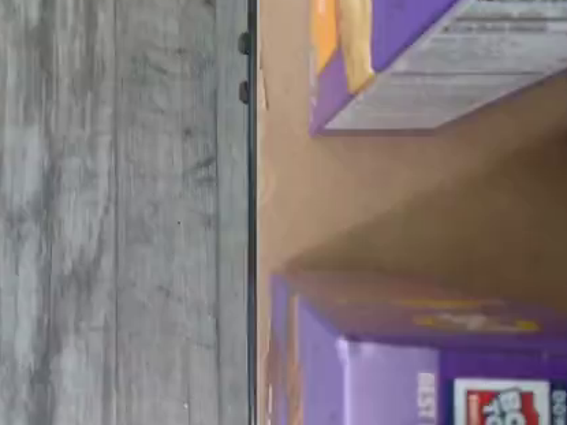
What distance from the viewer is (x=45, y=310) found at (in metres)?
0.378

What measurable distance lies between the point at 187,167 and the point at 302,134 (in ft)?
0.273

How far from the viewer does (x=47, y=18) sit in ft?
1.245

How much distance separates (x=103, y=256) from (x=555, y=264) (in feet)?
0.646

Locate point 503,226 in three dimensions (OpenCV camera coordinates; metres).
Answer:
(0.085, 0.005, 0.323)

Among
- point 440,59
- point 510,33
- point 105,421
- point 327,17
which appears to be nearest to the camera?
point 510,33

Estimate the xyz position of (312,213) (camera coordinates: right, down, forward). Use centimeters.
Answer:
(1.1, 0.1, 32.0)

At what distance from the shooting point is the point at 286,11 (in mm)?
322

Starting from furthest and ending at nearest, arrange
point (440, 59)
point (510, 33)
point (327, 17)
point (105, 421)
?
point (105, 421)
point (327, 17)
point (440, 59)
point (510, 33)

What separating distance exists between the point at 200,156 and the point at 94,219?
5.7cm

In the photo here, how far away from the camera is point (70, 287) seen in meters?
0.379

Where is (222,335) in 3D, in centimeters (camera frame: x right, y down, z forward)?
(-2.9, 5.8, 38.5)

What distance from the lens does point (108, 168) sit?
1.251 ft

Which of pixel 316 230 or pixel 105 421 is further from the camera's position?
pixel 105 421

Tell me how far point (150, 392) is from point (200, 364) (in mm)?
26

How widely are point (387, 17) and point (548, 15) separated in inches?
1.56

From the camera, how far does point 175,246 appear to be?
15.10 inches

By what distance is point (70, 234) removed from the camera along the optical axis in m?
0.379

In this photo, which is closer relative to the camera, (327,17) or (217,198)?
(327,17)

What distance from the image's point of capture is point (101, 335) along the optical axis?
1.246ft

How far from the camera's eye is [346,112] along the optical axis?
0.255 meters

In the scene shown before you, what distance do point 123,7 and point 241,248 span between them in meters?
0.126

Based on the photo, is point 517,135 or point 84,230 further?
point 84,230
